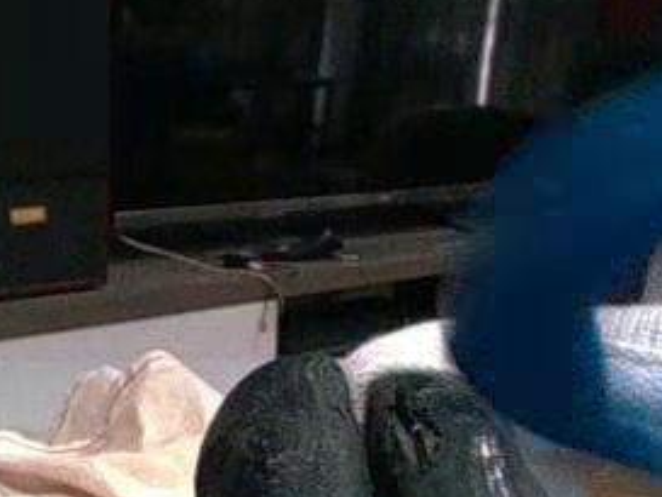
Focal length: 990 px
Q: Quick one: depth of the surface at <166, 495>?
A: 34.5 centimetres
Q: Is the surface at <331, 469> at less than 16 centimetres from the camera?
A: yes
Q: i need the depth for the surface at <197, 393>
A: 53.4 centimetres
